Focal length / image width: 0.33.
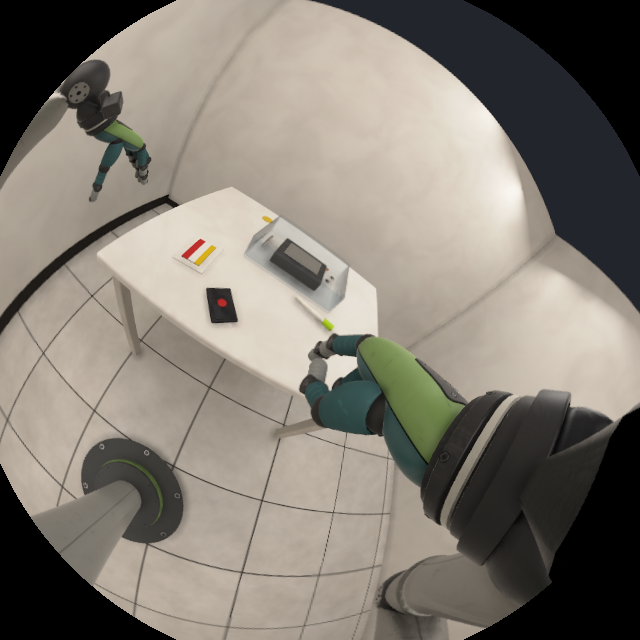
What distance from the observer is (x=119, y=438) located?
54.5cm

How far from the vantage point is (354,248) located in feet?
5.321

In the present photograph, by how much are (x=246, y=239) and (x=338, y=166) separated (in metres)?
0.958

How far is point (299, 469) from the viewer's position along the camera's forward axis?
1054 mm

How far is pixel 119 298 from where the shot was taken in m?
0.518

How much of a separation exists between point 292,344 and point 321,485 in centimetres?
106.3

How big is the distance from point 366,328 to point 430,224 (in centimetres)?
106.9

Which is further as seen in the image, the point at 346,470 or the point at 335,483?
the point at 346,470

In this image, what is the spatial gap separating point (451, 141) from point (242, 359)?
1.763 metres

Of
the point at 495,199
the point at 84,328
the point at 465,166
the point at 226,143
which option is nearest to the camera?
the point at 84,328

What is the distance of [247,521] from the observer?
696 millimetres

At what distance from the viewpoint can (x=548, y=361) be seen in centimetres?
79.7

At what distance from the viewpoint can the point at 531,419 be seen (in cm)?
3.1

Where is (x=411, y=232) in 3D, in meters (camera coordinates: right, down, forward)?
(0.704, -0.673, 1.427)

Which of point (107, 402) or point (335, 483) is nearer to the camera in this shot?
point (107, 402)

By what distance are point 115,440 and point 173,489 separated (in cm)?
35.4

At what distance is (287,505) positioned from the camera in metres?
0.868

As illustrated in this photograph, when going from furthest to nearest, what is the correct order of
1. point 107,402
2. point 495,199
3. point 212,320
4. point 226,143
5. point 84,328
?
point 226,143
point 495,199
point 84,328
point 107,402
point 212,320

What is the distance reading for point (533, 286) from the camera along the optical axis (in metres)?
1.111

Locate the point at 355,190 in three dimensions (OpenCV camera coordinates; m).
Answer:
(0.255, -0.929, 1.306)

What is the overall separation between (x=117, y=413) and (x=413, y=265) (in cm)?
223.1

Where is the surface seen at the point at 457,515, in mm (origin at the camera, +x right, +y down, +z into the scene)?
(40, 56, 32)

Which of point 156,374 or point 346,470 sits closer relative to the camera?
point 156,374
